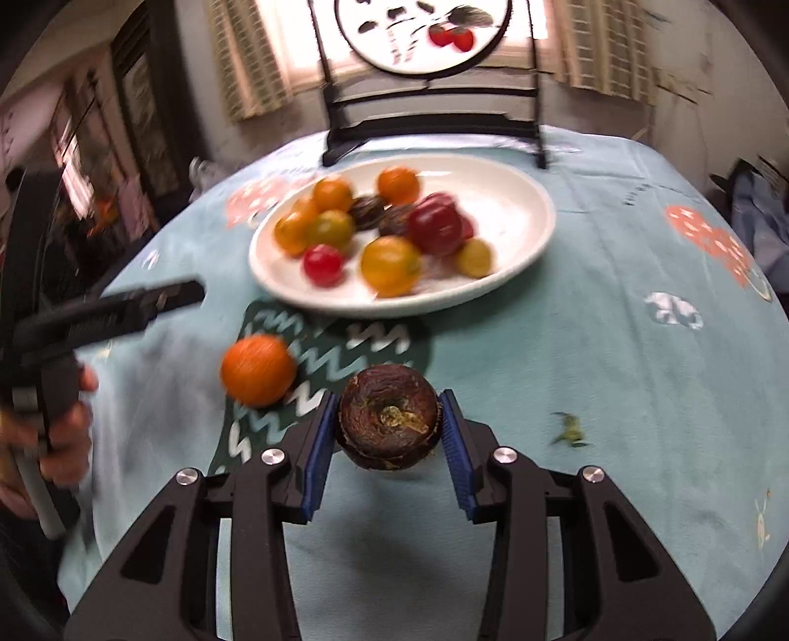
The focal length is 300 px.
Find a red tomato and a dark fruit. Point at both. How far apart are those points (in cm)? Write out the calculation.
Red tomato: pixel (321, 263), depth ≈ 20.4 cm
Dark fruit: pixel (390, 410), depth ≈ 10.7 cm
Difference across the image ≈ 8.7 cm
Depth difference = 20.4 − 10.7 = 9.7 cm
Distance = √(difference across the image² + depth difference²) = √(8.7² + 9.7²) = 13.0 cm
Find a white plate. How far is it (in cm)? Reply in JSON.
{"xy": [513, 212], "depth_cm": 24.2}
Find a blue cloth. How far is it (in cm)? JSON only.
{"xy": [631, 330], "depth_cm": 14.8}
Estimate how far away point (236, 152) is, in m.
1.24
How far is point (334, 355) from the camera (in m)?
0.18
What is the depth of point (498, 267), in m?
0.20
